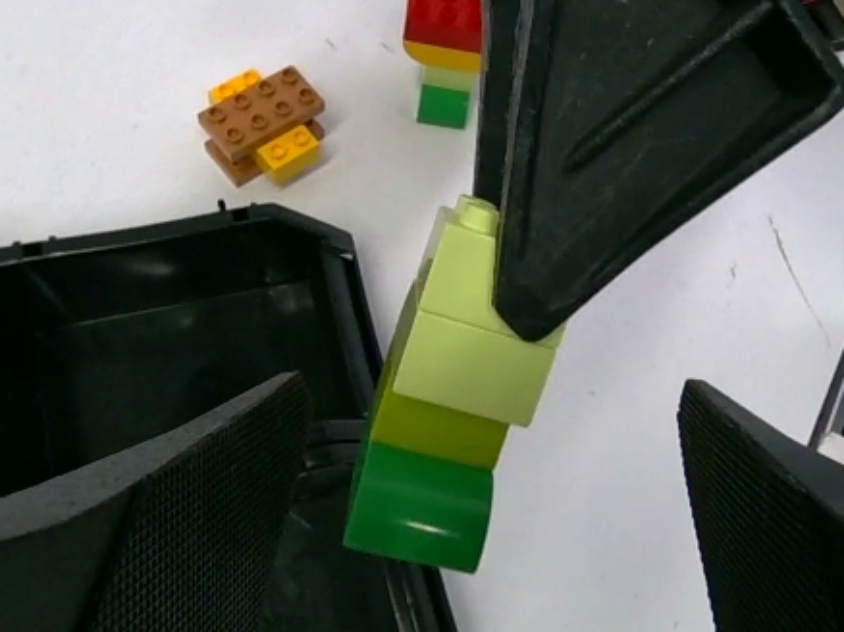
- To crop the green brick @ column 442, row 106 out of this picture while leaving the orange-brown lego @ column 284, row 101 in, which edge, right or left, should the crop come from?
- Right.
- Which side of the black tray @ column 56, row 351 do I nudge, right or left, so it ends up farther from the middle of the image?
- Right.
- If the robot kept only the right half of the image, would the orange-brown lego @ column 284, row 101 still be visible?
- No.
